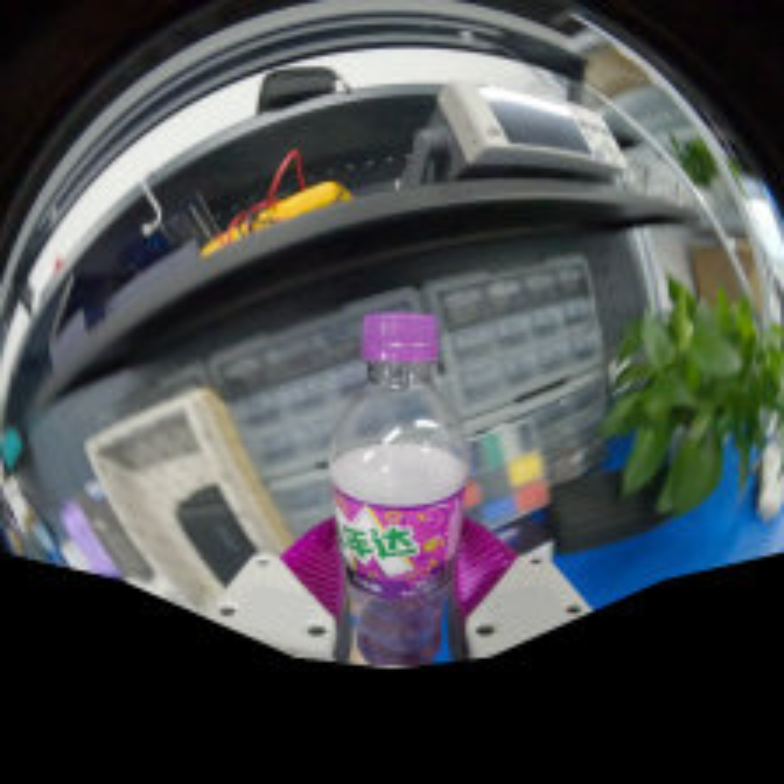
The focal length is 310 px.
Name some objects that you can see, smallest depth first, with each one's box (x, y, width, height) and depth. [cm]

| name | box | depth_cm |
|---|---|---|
| yellow multimeter | [203, 182, 151, 77] | 23.9 |
| black box | [546, 472, 122, 81] | 30.7 |
| white plastic basket | [88, 388, 202, 221] | 34.1 |

